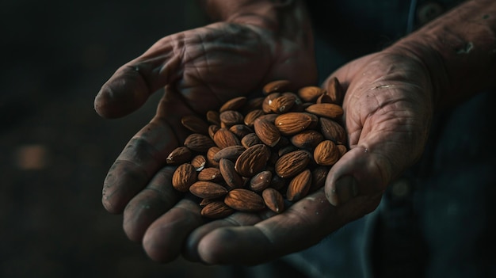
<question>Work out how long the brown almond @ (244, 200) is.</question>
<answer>about 0.9 inches</answer>
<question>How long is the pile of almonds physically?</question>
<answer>about 4.3 inches</answer>
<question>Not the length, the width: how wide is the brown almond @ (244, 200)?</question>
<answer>about 0.5 inches</answer>
